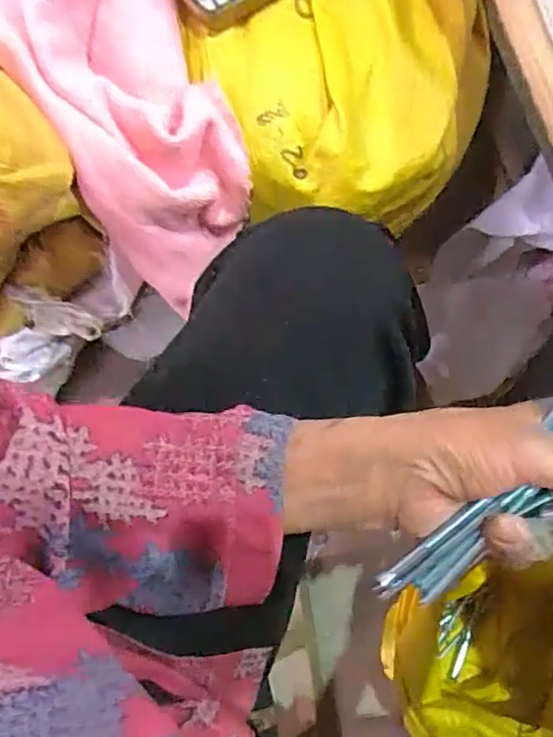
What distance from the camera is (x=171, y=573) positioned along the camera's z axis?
33.2 centimetres

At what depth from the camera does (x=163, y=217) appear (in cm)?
48.0

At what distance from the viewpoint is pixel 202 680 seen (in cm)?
36.1

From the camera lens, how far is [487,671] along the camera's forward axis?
656mm

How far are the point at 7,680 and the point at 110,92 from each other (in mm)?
375

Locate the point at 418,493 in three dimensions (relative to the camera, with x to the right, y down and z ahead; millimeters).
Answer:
(67, 61, 271)

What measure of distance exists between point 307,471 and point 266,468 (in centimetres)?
2.0

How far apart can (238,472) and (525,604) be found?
549 millimetres

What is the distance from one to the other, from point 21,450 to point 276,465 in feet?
0.388

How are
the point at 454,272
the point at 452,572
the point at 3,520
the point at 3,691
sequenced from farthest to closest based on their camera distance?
the point at 454,272 > the point at 3,520 > the point at 452,572 > the point at 3,691

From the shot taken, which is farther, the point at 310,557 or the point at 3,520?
the point at 310,557

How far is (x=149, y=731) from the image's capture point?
260 mm

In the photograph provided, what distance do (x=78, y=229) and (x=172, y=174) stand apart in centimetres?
13.9

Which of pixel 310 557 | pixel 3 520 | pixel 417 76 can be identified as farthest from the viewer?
pixel 310 557

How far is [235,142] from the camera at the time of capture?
472 mm

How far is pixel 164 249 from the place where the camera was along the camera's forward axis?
50.3cm

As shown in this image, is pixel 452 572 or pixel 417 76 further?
pixel 417 76

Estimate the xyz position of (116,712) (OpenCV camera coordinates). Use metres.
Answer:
(-0.067, 0.150, 0.255)

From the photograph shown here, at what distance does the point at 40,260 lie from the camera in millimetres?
588

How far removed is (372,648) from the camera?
0.707 meters

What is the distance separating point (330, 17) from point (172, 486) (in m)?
0.369

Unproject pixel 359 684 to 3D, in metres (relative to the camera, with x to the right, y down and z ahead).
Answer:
(0.104, 0.400, 0.697)
